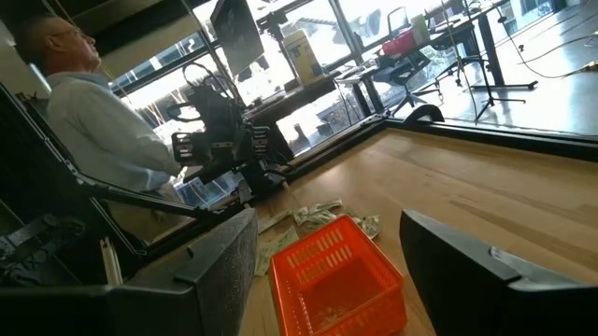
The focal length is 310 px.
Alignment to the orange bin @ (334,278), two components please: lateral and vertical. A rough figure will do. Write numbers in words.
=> Right: twenty-seven millimetres, then down: one hundred ninety-eight millimetres.
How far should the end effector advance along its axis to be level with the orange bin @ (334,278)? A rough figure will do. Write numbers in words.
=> Two hundred three millimetres.
